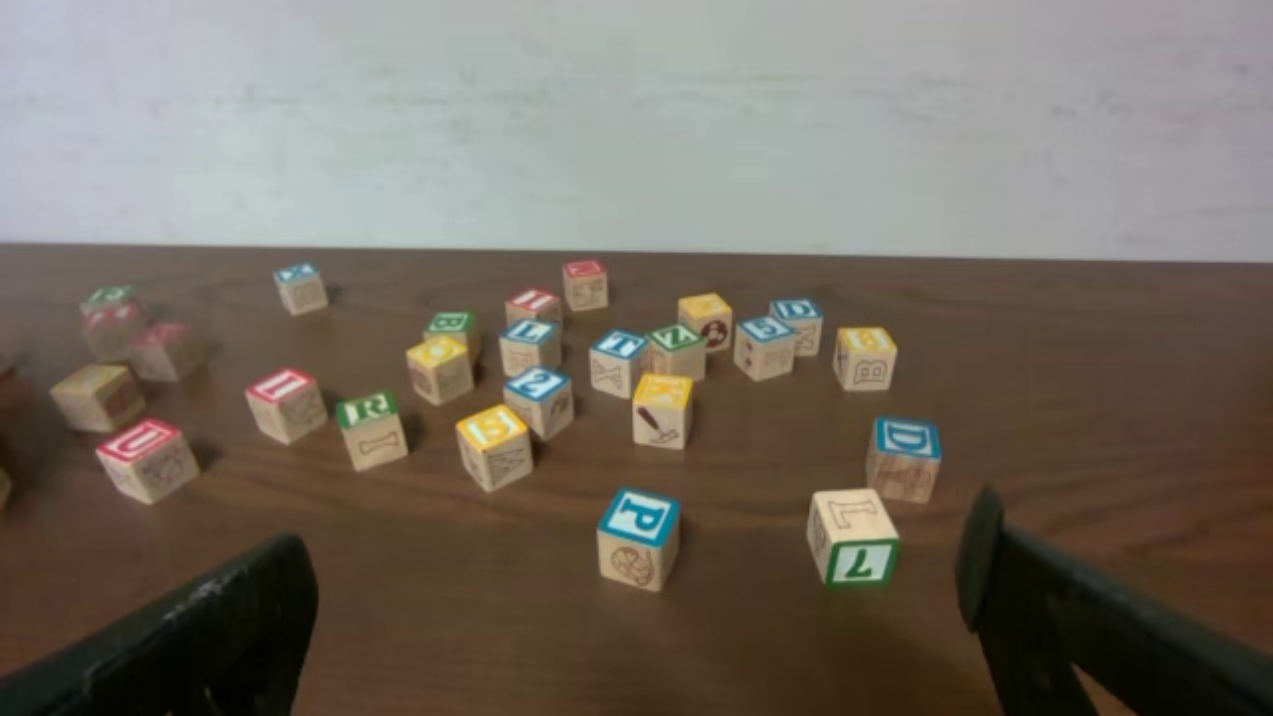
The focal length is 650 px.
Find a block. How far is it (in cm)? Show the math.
Position in the image: (639, 530)
Opposite edges: (627, 584), (649, 493)
Size in pixels = sqrt((649 - 627)**2 + (584 - 493)**2) = 94 px
Physical size ~ 4.2 cm
Depth = focal length * physical size / size in pixels = 650 * 4.2 / 94 = 29.0 cm
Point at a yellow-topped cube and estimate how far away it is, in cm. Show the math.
Position in the image: (665, 390)
Opposite edges: (660, 446), (664, 376)
Size in pixels = sqrt((664 - 660)**2 + (446 - 376)**2) = 70 px
Physical size ~ 4.0 cm
Depth = focal length * physical size / size in pixels = 650 * 4.0 / 70 = 37.1 cm
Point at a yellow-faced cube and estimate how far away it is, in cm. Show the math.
Position in the image: (492, 434)
Opposite edges: (481, 412), (509, 482)
Size in pixels = sqrt((509 - 481)**2 + (482 - 412)**2) = 75 px
Physical size ~ 4.1 cm
Depth = focal length * physical size / size in pixels = 650 * 4.1 / 75 = 35.5 cm
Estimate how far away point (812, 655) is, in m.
0.265
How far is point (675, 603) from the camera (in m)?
0.288
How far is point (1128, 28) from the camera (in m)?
0.491
